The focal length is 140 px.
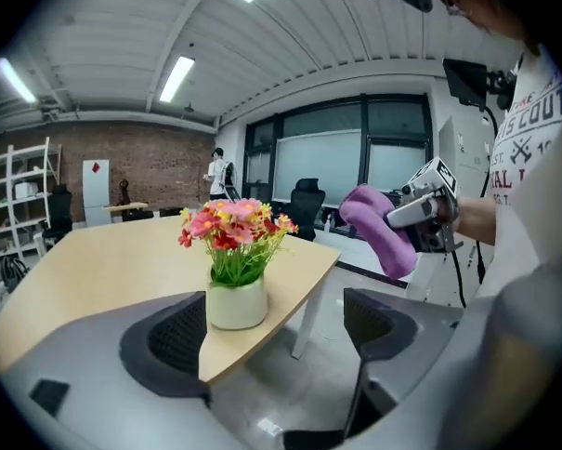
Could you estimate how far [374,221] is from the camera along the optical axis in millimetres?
163

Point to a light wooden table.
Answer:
[92,275]

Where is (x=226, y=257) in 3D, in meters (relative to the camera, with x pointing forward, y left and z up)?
(0.181, 0.074, -0.044)

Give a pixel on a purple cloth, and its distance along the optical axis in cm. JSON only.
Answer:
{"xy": [380, 224], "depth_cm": 16.0}

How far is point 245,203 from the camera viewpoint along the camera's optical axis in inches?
7.41

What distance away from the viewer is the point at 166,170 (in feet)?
9.331

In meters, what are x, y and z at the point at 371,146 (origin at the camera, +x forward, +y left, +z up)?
(1.765, -1.370, 1.189)

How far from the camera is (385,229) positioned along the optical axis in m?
0.157

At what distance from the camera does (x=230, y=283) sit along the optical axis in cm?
19.3

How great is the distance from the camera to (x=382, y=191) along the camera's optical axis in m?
1.776

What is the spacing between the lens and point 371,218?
6.51 inches

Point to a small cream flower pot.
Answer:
(237, 303)

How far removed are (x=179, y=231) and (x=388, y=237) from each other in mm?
752

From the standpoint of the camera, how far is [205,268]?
356 mm

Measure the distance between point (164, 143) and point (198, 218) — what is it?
426.4 centimetres
